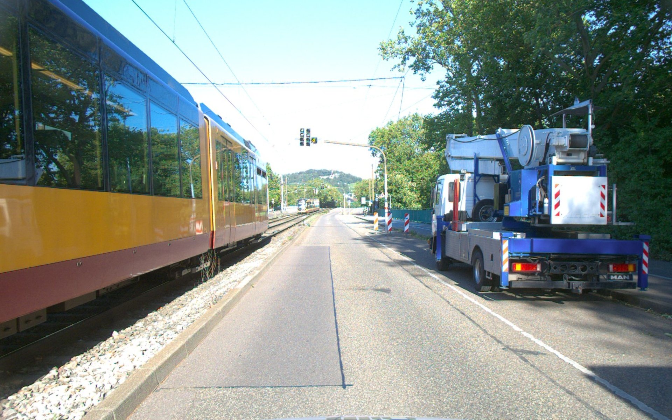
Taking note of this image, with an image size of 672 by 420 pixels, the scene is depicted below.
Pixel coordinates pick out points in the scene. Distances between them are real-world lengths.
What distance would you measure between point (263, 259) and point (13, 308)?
11.7 m

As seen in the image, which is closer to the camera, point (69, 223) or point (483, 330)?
point (69, 223)

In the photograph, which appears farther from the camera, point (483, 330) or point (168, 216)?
point (168, 216)

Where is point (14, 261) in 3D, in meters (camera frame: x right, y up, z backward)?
(-2.55, -0.41, -4.41)

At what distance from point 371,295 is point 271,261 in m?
5.68

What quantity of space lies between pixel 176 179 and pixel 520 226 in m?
6.50

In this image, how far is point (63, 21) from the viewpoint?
18.0 feet

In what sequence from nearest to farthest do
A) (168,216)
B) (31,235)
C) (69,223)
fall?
(31,235)
(69,223)
(168,216)

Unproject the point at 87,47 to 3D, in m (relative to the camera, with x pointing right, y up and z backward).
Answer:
(-2.70, 1.61, -6.00)

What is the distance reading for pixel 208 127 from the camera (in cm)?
1225

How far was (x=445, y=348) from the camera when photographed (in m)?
6.31

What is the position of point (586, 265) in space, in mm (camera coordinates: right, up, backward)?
(4206, -960, -9703)

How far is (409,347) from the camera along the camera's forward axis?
633 centimetres

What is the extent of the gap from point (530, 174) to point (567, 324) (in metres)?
2.87

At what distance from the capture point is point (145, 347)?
576 cm

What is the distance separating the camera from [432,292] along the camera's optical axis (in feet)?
34.7

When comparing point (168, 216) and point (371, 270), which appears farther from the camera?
point (371, 270)

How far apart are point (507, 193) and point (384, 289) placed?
2.98 m

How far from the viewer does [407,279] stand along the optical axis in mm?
12374

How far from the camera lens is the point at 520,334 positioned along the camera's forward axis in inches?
279

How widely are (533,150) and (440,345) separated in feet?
15.6

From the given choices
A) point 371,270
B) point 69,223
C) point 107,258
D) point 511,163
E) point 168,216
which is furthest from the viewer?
point 371,270

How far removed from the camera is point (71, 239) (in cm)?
535
